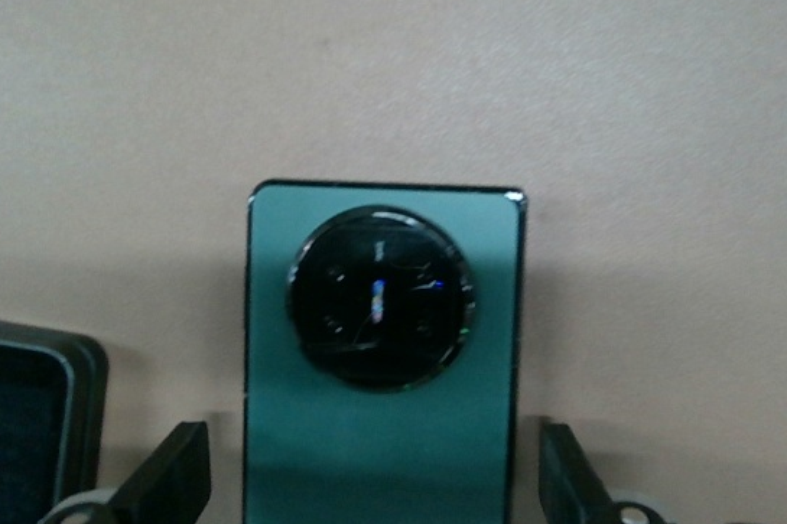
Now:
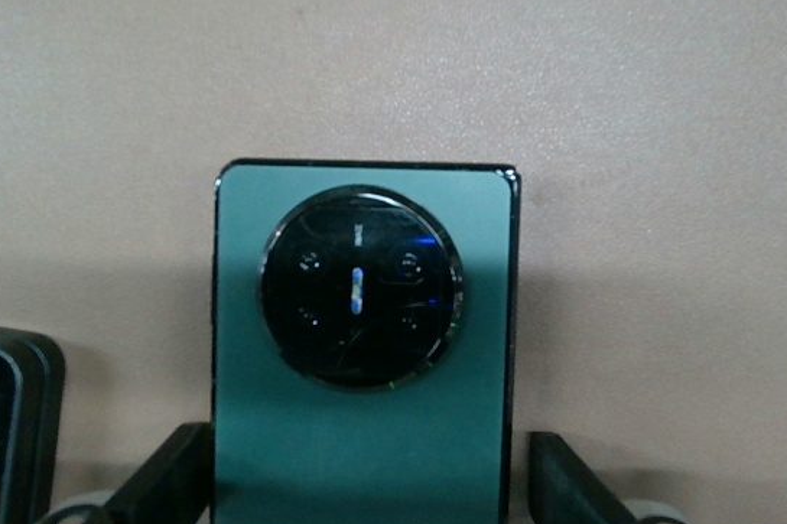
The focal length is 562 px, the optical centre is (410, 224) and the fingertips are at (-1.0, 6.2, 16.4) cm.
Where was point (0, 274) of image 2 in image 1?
[49, 281]
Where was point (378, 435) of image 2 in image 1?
[395, 431]
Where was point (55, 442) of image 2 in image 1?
[100, 432]
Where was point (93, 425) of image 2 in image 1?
[134, 417]
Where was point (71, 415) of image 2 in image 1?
[114, 408]
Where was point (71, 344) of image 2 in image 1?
[114, 345]
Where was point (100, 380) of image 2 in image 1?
[140, 377]
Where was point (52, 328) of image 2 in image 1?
[97, 330]
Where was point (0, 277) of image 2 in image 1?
[49, 284]
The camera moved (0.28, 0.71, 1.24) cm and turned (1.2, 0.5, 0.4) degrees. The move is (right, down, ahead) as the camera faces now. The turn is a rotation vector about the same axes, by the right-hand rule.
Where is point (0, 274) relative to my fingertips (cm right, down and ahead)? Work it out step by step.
Match in image 1: (49, 281)
Lens distortion: small
With the camera's turn undone = (49, 281) rotated by (-1.2, -0.5, -0.4) degrees = (42, 296)
Disparity in x = 42 − 0 = 42 px
Pixels from centre = 42 − 410 = -368 px
Depth = (focal length × move right − pixels from centre × move ahead) ÷ disparity = (562 × 0.28 − (-368) × 1.24) ÷ 42 = (157.36 − (-456.32)) ÷ 42 = 613.68 ÷ 42 = 14.6 cm
Right of the camera = (x − centre x) × depth ÷ focal length = (0 − 410) × 14.6 ÷ 562 = -10.7 cm
Down from the camera = (y − centre y) × depth ÷ focal length = (274 − 224) × 14.6 ÷ 562 = 1.3 cm
From the fingertips = (right, down, depth) − fingertips = (-10.7, 1.3, 14.6) − (-1.0, 6.2, 16.4) = (-9.7, -4.9, -1.8) cm
Between the fingers? no
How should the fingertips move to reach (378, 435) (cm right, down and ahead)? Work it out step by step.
Match in image 1: (395, 431)
Lens distortion: small, but the shift is too small to rely on once the turn is undone
Depth ≈ 12.7 cm
Right of the camera = (x − centre x) × depth ÷ focal length = (378 − 410) × 12.7 ÷ 562 = -0.7 cm
Down from the camera = (y − centre y) × depth ÷ focal length = (435 − 224) × 12.7 ÷ 562 = 4.8 cm
From the fingertips = (right, down, depth) − fingertips = (-0.7, 4.8, 12.7) − (-1.0, 6.2, 16.4) = (0.3, -1.4, -3.7) cm
Between the fingers? maybe
